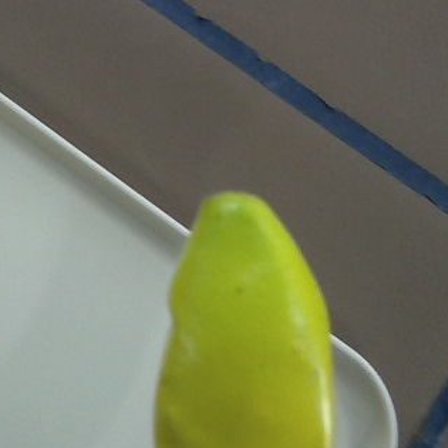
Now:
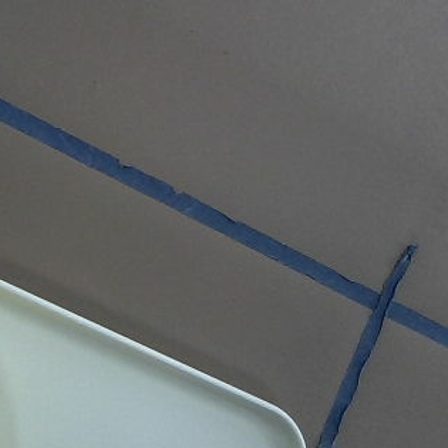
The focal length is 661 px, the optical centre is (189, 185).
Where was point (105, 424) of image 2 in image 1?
hidden
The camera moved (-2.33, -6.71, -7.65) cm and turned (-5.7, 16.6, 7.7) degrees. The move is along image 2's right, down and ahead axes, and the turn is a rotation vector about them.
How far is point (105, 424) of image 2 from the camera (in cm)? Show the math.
Same point in image 1: hidden, so can't triangulate
Estimated depth ≈ 32.4 cm
